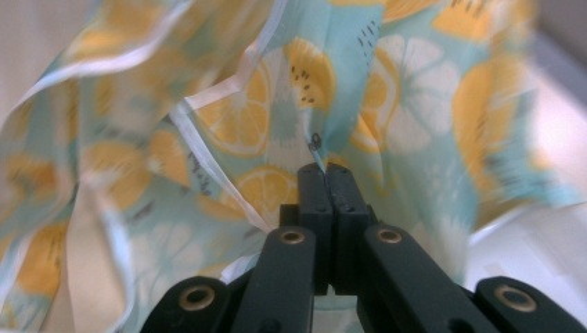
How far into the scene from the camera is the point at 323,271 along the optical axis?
0.078 m

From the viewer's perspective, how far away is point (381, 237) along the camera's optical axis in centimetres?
6.9

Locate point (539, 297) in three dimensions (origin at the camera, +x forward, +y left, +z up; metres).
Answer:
(0.053, -0.044, -0.023)

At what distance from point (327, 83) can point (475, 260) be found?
0.616 ft

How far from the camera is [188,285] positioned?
5.8cm

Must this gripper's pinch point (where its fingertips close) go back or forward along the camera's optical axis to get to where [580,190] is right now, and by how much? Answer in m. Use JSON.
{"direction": "forward", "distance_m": 0.184}

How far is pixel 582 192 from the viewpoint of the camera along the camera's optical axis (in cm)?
29.6

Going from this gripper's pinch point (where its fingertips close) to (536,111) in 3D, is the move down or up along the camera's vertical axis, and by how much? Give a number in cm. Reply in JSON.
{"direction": "up", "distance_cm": 7.1}

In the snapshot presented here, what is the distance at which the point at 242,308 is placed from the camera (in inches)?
1.95

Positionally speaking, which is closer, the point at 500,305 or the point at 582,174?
the point at 500,305

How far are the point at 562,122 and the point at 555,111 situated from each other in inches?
0.71

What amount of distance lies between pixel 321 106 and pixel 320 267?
6.4 cm

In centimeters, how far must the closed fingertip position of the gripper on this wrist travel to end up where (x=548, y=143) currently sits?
34.6

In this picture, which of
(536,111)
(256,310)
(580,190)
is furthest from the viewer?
(536,111)

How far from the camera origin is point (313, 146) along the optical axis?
118 millimetres

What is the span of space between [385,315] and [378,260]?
0.012m

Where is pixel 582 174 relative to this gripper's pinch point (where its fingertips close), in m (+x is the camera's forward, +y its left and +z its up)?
(0.199, -0.292, -0.002)

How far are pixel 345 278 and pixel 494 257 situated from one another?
20.5cm

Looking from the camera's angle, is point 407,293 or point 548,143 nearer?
point 407,293

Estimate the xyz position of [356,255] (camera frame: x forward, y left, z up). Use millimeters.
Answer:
(77, -16, -23)

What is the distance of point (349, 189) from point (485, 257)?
0.194m

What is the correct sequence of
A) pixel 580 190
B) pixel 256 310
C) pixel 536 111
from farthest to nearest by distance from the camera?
pixel 536 111, pixel 580 190, pixel 256 310

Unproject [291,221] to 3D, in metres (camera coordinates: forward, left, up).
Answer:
(0.084, 0.000, -0.015)

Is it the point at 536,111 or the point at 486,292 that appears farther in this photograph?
the point at 536,111

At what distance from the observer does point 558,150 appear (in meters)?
0.324

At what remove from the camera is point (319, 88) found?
118 mm

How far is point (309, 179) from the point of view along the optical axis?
9.6 cm
